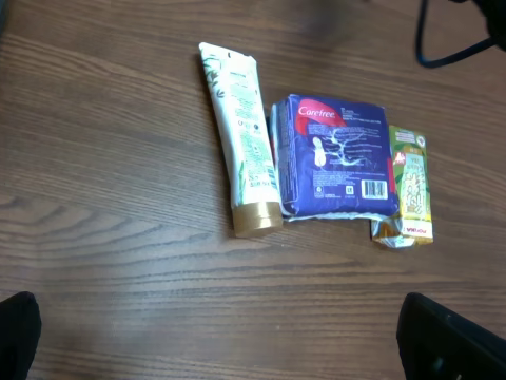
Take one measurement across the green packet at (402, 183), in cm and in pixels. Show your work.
Physical span ≈ 13.6 cm
Opposite edges: (402, 129), (402, 247)
Apparent span = 247 - 129 = 118 px
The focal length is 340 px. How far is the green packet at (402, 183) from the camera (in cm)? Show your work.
Depth = focal length · physical span / apparent span = 340 · 13.6 / 118 = 39.2 cm
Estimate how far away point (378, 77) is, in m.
0.466
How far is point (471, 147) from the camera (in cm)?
48.1
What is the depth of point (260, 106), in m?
0.373
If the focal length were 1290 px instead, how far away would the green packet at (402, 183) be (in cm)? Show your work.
Depth = focal length · physical span / apparent span = 1290 · 13.6 / 118 = 148.7 cm
